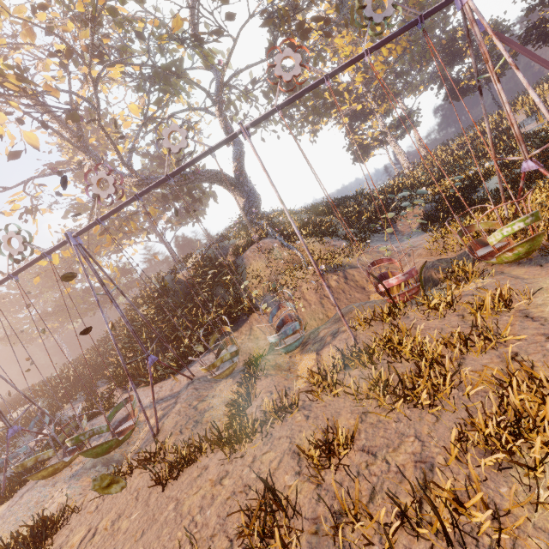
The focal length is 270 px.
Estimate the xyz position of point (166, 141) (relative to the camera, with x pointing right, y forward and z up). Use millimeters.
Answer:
(-2952, 7527, 3658)

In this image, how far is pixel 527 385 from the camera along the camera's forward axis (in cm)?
348

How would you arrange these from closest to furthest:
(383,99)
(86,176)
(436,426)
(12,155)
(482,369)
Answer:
(436,426) → (482,369) → (86,176) → (12,155) → (383,99)

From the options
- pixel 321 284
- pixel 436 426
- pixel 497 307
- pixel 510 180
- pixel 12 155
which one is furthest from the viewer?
pixel 12 155

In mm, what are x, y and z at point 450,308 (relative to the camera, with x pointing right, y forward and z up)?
(3660, 5699, -703)

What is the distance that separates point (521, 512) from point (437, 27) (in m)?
50.4

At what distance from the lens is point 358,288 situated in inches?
450

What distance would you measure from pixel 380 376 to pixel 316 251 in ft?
32.2

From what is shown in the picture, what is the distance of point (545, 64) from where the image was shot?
21.7 ft

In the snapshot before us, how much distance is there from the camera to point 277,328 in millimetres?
9500

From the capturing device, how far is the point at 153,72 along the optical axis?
1731 centimetres

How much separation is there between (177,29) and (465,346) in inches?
893

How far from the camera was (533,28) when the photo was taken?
21.8 m

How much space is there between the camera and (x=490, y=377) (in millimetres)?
3889

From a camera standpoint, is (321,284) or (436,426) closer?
(436,426)

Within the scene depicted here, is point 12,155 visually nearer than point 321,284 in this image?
No

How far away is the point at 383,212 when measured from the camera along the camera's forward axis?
17562 millimetres

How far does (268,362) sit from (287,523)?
5.09m

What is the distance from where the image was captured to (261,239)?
17719 mm

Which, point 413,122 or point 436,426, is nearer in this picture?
point 436,426

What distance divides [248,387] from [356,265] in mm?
7579

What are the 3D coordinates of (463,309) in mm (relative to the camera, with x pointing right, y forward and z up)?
(3860, 5602, -709)

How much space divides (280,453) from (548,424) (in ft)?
11.7
